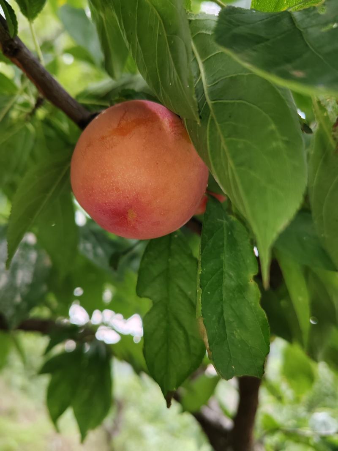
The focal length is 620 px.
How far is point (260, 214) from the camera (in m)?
0.178
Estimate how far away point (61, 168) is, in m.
0.292
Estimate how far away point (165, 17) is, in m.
0.201
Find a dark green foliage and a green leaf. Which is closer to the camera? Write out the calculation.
Dark green foliage: at (231, 296), depth ≈ 23.7 cm
Green leaf: at (247, 139), depth ≈ 19.2 cm
Compare the depths: 19.2 < 23.7
Answer: green leaf
